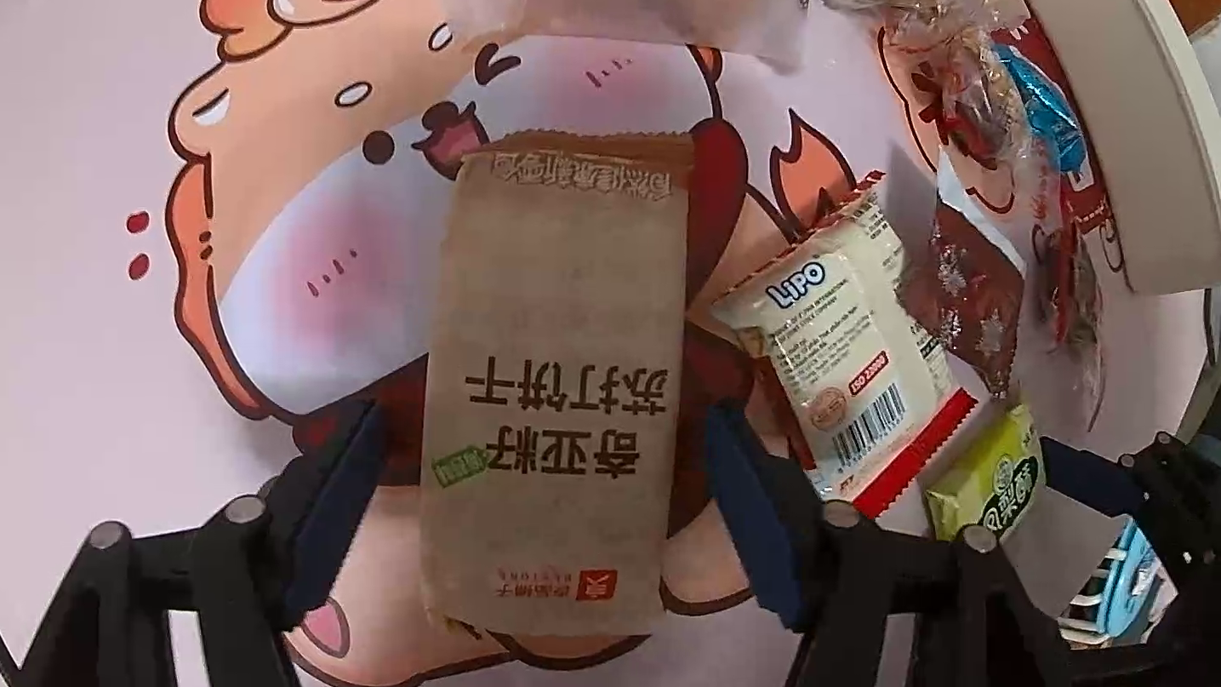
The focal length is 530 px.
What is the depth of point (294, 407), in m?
0.123
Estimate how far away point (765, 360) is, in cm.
13.1
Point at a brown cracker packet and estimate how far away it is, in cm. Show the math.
Position in the image: (556, 334)
Endpoints: (427, 374), (678, 389)
Span in pixels = √((678 − 427)² + (389 − 374)²) = 251 px
Actual span ≈ 5.7 cm
Distance from the camera = focal length × actual span / span in pixels = 530 × 5.7 / 251 = 12.0 cm
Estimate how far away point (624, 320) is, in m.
0.118
